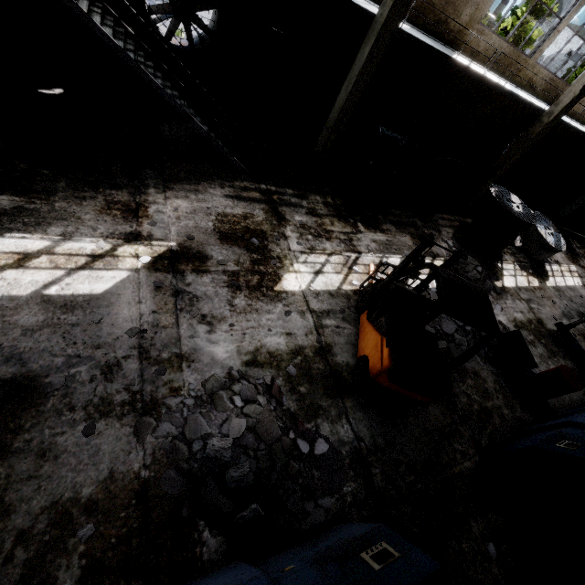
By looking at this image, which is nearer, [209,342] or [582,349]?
[209,342]

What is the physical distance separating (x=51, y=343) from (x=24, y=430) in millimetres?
1148

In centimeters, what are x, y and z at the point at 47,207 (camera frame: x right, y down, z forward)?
(-451, -157, 538)

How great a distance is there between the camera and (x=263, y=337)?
5.55m

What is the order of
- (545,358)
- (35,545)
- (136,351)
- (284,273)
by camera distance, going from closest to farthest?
(35,545) < (136,351) < (284,273) < (545,358)

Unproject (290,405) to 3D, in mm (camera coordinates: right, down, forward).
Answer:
(-39, 1927, 4992)

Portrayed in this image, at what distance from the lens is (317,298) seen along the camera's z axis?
6672mm

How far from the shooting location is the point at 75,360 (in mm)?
4168

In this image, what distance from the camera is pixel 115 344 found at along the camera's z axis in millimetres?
4492

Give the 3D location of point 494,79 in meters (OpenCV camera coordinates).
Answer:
(7.04, -7.42, 10.21)

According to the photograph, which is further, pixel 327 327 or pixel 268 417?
pixel 327 327

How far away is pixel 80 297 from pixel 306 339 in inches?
156

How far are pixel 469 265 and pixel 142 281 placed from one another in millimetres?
10002

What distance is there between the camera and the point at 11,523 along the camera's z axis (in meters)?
3.10

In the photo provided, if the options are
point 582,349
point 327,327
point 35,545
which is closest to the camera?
point 35,545

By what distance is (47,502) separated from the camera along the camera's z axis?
329cm

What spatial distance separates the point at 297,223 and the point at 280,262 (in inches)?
66.6

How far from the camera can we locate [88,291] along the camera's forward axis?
4.79m

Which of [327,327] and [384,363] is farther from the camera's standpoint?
[327,327]

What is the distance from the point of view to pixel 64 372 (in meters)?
4.04

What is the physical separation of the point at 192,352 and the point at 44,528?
8.29 ft

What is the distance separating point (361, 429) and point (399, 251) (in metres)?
5.81

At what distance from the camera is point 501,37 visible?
1145 centimetres
